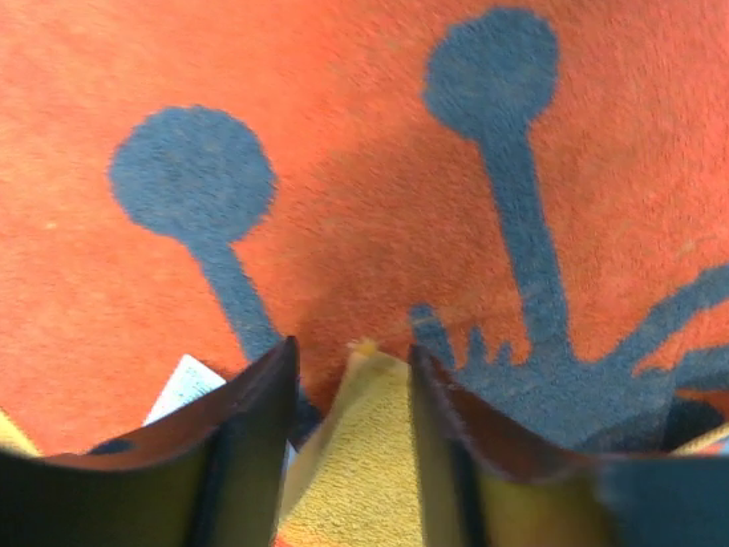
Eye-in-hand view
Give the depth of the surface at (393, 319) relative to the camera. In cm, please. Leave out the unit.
15.9
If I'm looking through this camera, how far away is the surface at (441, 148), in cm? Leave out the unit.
14.2
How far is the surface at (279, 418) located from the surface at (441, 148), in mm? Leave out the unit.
82
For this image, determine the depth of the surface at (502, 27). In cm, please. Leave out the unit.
13.2
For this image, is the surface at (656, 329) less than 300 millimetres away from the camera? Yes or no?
yes
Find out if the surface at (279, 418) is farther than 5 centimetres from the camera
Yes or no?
yes
